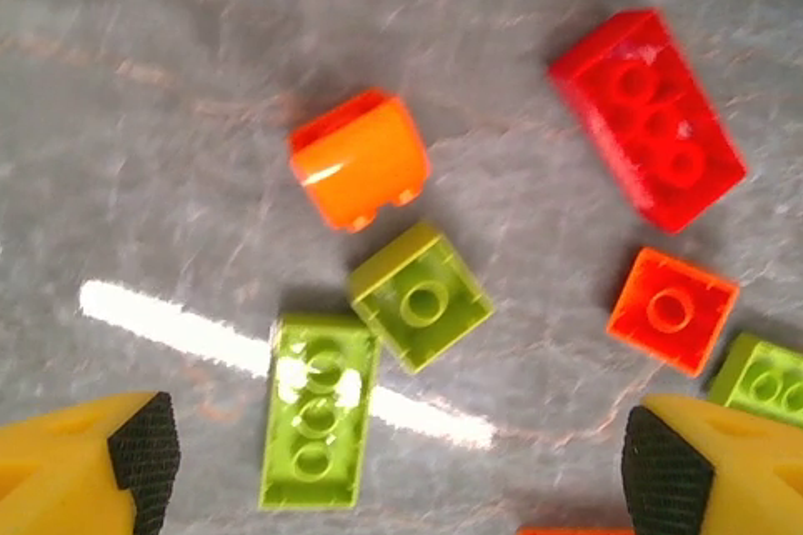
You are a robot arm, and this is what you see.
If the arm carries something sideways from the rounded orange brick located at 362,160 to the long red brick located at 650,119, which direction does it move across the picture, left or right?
right

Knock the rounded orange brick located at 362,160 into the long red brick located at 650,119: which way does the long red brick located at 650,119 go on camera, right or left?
right

